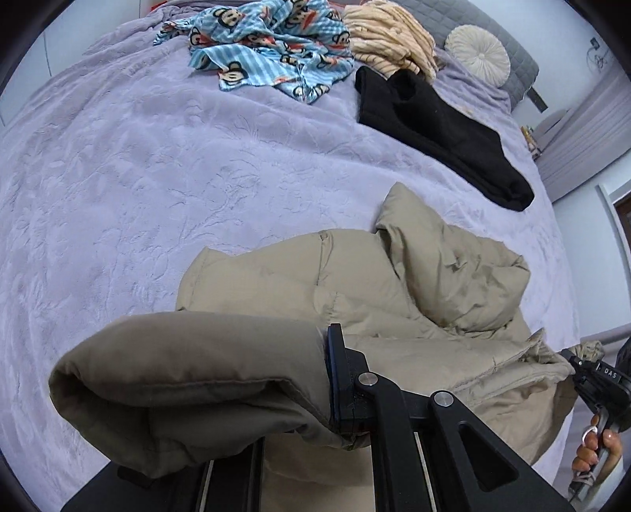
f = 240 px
Input: Find the lilac bed. Give the pixel, then the depth in m. Don't guess: give N/A if it isn't shown.
Output: [157, 177], 0.214 m
Input: In this picture, how far from the camera is pixel [302, 308]?
Output: Somewhere near 0.174 m.
Input: How much distance separates the camera from pixel [398, 436]?
Output: Roughly 0.048 m.
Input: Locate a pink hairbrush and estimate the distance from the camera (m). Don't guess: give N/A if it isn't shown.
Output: N/A
